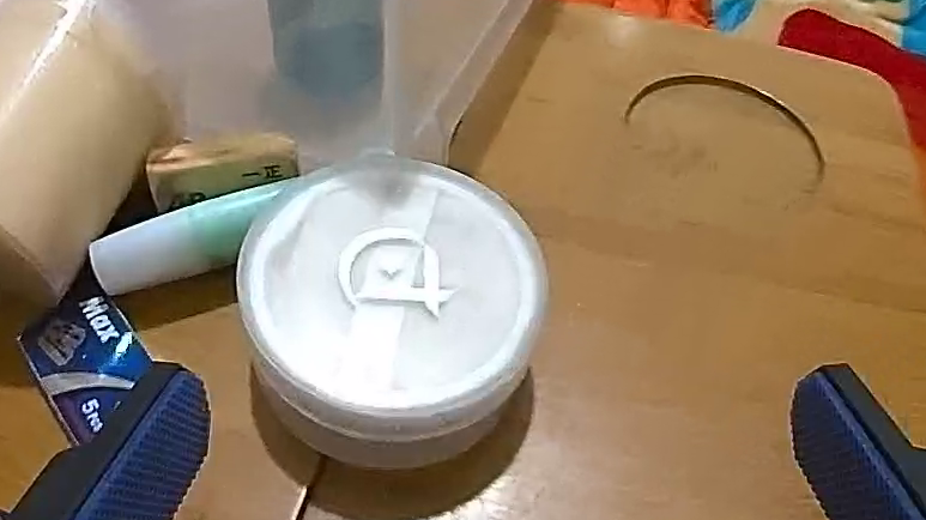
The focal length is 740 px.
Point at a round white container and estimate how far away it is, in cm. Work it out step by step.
Pixel: (391, 292)
Edge pixels: (255, 355), (543, 264)
Apparent size = sqrt((543 - 255)^2 + (355 - 264)^2) = 302 px
Real size: about 6.2 cm
Depth = focal length * real size / apparent size = 740 * 6.2 / 302 = 15.2 cm
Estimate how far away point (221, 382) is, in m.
0.160
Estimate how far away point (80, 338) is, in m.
0.154
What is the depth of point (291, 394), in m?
0.134
